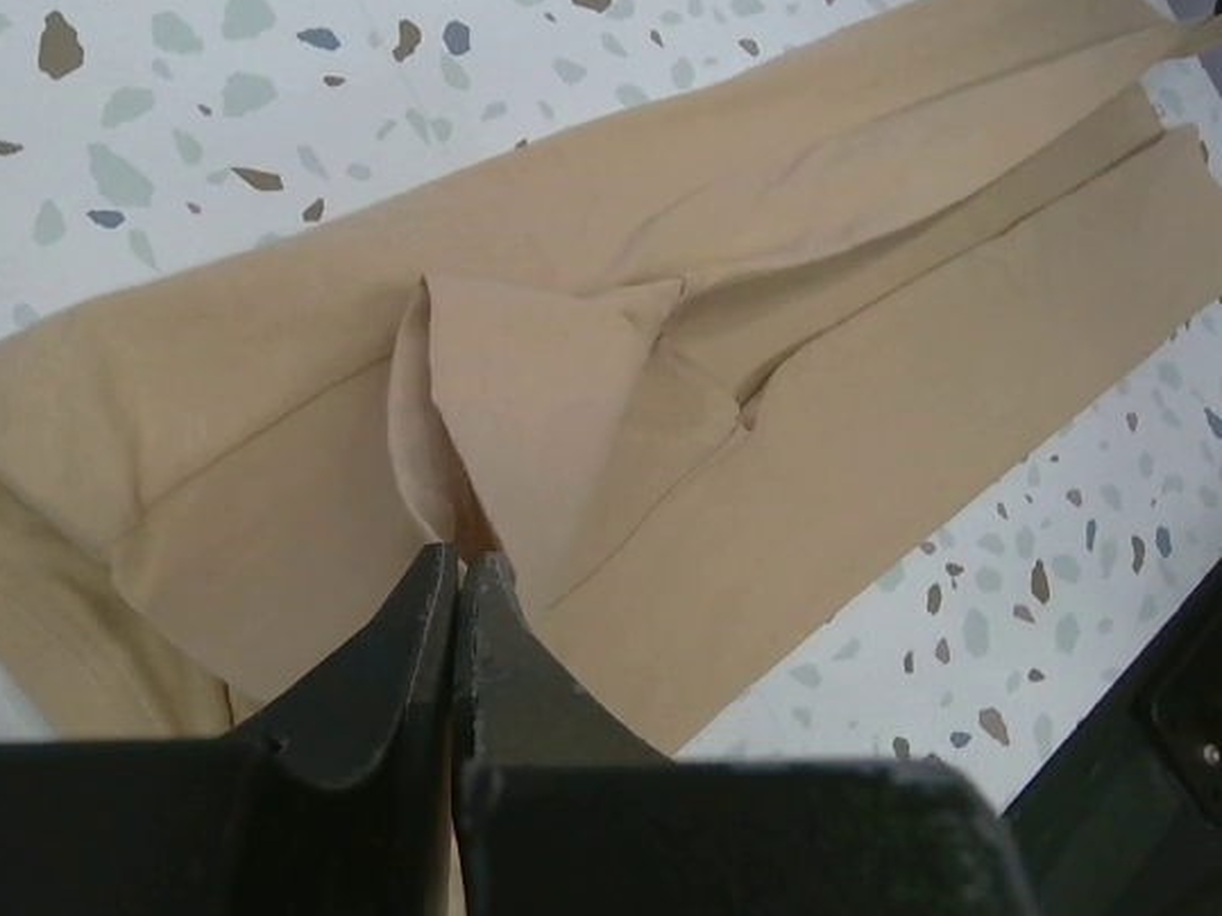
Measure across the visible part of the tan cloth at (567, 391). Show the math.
Physical span ~ 23.5 cm
Edges: (484, 164), (692, 731)
Span in pixels = sqrt((692 - 484)**2 + (731 - 164)**2) = 604 px
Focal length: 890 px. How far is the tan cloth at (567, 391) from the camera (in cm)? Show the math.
Depth = focal length * physical span / span in pixels = 890 * 23.5 / 604 = 34.6 cm
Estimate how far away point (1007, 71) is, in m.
0.48
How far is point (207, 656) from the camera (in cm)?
27.7
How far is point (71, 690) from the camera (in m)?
0.27
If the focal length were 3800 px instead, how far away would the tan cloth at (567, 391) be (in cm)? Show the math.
Depth = focal length * physical span / span in pixels = 3800 * 23.5 / 604 = 147.8 cm
